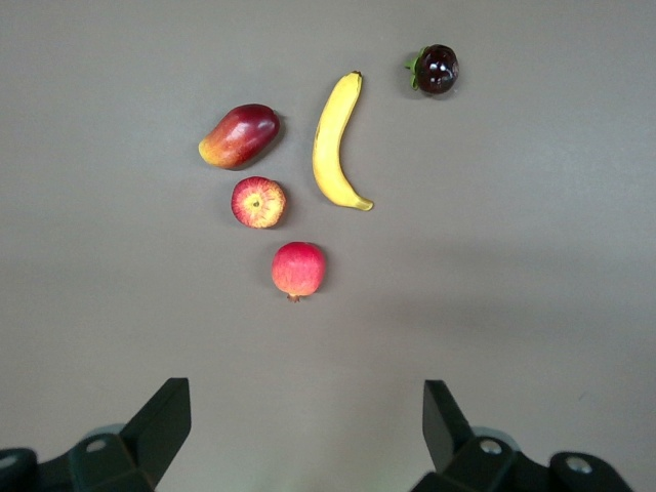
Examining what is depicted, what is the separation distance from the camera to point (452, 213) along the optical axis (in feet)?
1.928

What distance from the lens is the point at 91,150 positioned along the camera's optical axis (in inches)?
24.11

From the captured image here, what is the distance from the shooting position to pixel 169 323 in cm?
64.8

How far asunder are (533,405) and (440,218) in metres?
0.334

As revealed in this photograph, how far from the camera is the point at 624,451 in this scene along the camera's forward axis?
0.624m

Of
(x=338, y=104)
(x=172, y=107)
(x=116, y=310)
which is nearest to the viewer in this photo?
(x=338, y=104)

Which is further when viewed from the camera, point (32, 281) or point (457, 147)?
point (32, 281)

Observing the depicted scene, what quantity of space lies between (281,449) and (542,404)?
43.1 cm

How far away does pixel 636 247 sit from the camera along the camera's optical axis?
574mm

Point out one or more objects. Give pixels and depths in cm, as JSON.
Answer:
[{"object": "small red apple", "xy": [258, 202], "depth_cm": 54.3}, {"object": "yellow banana", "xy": [333, 142], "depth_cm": 55.0}]

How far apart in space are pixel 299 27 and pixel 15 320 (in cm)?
66.3

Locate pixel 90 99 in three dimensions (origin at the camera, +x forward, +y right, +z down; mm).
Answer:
(600, -367, -230)

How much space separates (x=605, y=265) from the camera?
58.2 centimetres

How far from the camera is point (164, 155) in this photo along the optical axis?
0.606 m

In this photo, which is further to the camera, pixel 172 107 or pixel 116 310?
pixel 116 310

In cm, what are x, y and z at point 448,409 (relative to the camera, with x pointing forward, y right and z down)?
(12.6, 3.7, 5.1)

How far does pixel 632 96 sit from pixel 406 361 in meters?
0.496

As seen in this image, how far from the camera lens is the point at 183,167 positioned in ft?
1.992
